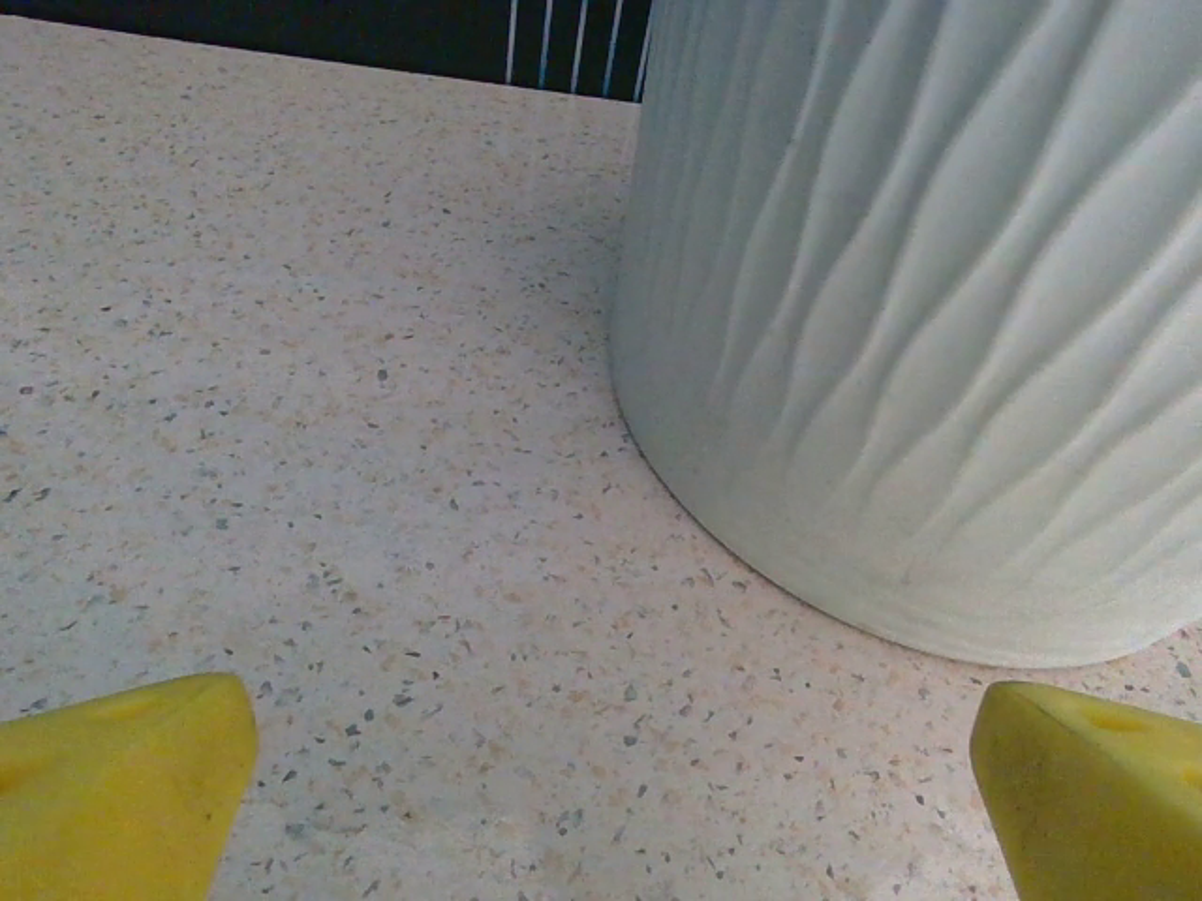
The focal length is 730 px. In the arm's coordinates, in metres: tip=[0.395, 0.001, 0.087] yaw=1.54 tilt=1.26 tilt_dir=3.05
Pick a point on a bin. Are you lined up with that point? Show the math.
Bin: pixel (940, 338)
Going straight down, the gripper lands at: (543, 881)
Offset right in the picture ≈ 0.058 m
Offset up in the picture ≈ 0.069 m
Picture right, in the arm's axes = (cos(yaw), sin(yaw)) = (cos(1.54), sin(1.54)) = (0.031, 1.000)
Picture up, in the arm's axes = (-sin(yaw), cos(yaw)) = (-1.000, 0.031)
Move = offset right · picture right + offset up · picture up = 0.058 · (0.031, 1.000) + 0.069 · (-1.000, 0.031) = (-0.067, 0.060) m
Goal = tip + move = (0.395, 0.001) + (-0.067, 0.060) = (0.328, 0.061) m
Distance to move = √((-0.067)² + 0.060²) = 0.090 m
Lined up (within 0.02 m)? 0.090 ≥ 0.02, so no
